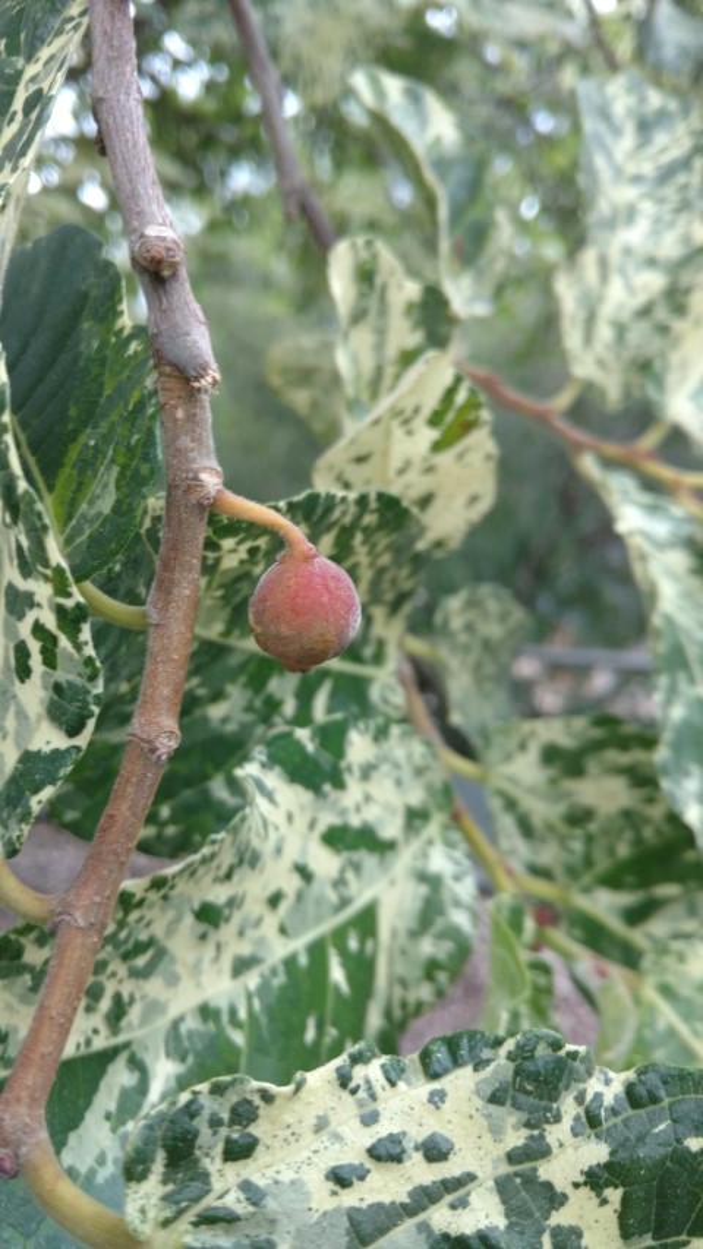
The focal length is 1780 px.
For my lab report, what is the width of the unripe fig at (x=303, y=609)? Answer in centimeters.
2 centimeters.
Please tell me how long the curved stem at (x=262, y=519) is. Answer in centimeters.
2 centimeters.
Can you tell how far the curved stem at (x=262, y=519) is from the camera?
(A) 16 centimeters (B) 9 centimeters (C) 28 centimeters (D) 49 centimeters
(C)
